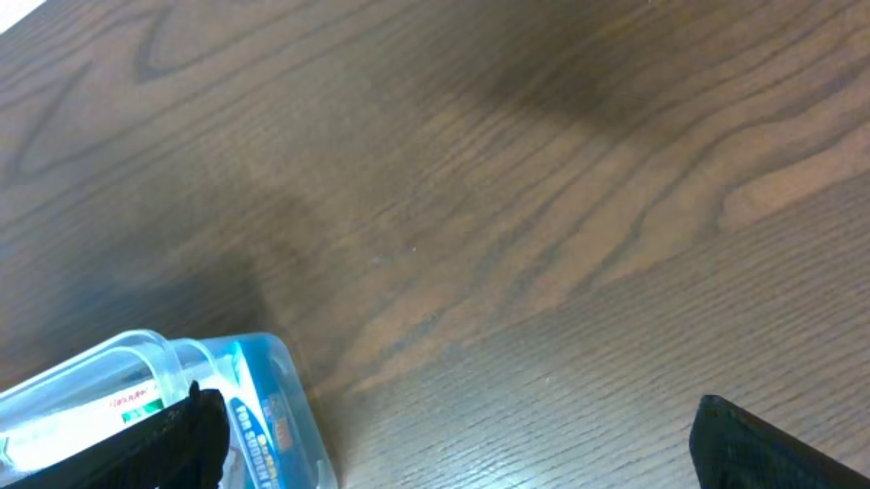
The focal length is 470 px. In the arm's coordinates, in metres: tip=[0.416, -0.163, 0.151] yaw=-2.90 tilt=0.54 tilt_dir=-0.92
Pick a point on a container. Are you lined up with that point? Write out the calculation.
Container: pixel (73, 405)
Where the gripper would land: (530, 342)
Offset right in the image ≈ -0.207 m
Offset up in the image ≈ -0.028 m
Image right, in the arm's axes = (cos(yaw), sin(yaw)) = (cos(-2.90), sin(-2.90)) = (-0.971, -0.239)
Image up, in the arm's axes = (-sin(yaw), cos(yaw)) = (0.239, -0.971)
Move = offset right × image right + offset up × image up = -0.207 × (-0.971, -0.239) + (-0.028) × (0.239, -0.971) = (0.194, 0.077) m
Goal = tip + move = (0.416, -0.163) + (0.194, 0.077) = (0.610, -0.086) m
Length of the move = √(0.194² + 0.077²) = 0.209 m
Lined up (within 0.02 m)? 0.209 ≥ 0.02, so no
